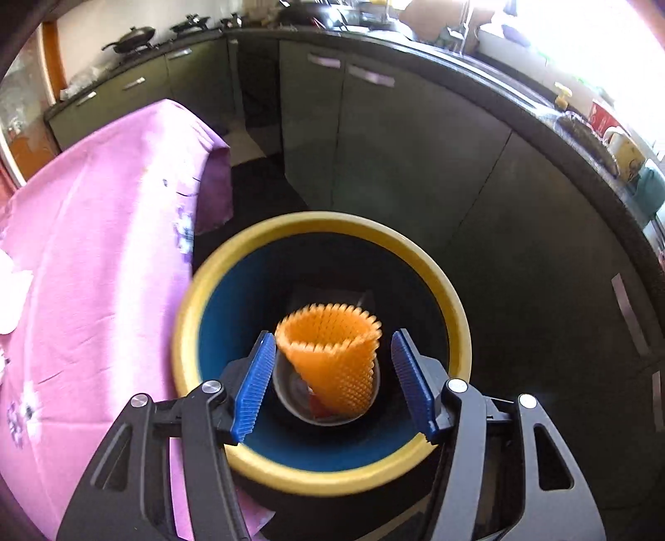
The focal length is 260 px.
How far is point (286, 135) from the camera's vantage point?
0.908 m

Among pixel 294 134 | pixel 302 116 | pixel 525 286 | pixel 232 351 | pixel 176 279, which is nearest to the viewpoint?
pixel 176 279

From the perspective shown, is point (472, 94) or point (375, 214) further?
point (375, 214)

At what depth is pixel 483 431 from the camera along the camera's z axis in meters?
0.052

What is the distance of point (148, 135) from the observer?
0.241m

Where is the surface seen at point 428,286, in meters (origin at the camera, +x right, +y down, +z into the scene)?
(0.089, 0.010, 0.217)

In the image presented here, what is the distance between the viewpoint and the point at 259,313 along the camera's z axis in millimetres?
284

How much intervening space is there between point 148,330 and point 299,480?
149 millimetres

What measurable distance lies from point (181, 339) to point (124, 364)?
5.5 cm

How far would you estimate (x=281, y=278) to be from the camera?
10.79 inches

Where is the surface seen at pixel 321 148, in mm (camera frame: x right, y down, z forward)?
(-25, -392, 726)

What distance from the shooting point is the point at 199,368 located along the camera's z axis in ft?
0.578

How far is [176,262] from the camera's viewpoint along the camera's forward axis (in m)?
0.222

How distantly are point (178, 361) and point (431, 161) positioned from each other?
0.464m

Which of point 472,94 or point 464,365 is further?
point 472,94

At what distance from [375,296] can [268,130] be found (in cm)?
110.9

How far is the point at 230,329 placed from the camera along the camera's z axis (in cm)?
24.5

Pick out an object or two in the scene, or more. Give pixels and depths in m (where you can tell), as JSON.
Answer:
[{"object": "bin", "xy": [319, 470], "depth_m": 0.143}, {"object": "foam net", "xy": [332, 362]}]
